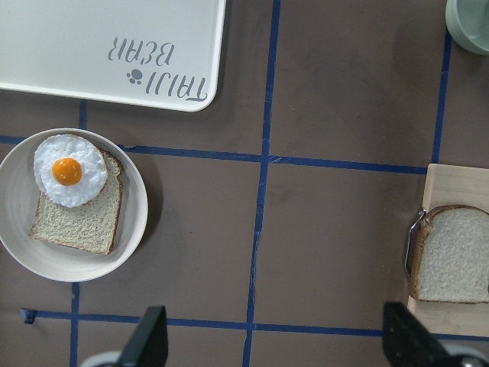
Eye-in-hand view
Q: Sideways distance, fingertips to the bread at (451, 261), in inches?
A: right: 10.4
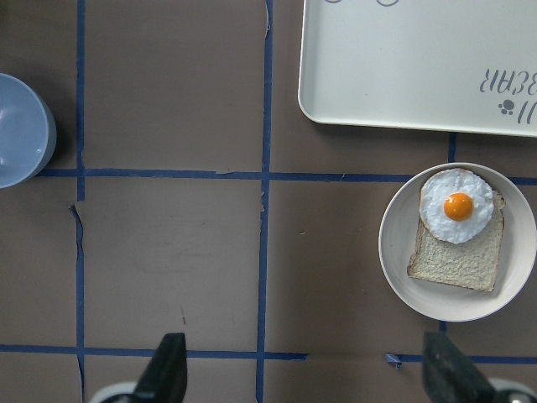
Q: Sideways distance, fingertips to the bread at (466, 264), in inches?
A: right: 9.3
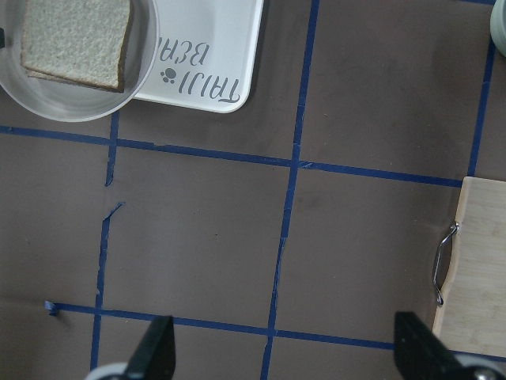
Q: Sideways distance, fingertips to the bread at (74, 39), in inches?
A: left: 7.9
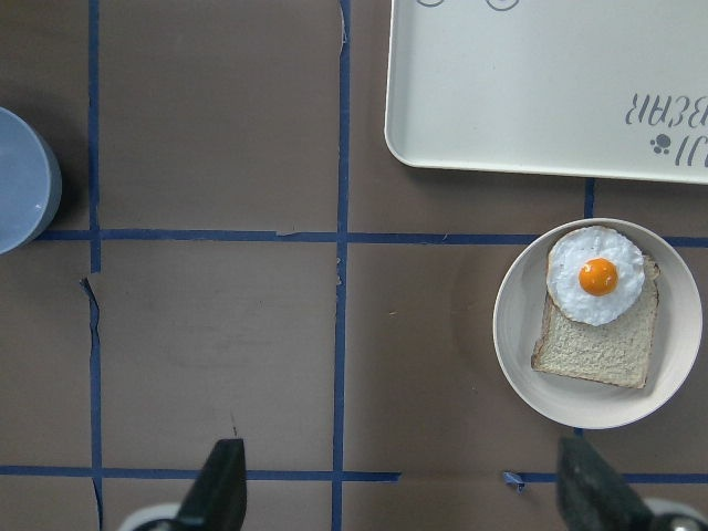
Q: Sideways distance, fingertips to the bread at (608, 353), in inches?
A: right: 9.0
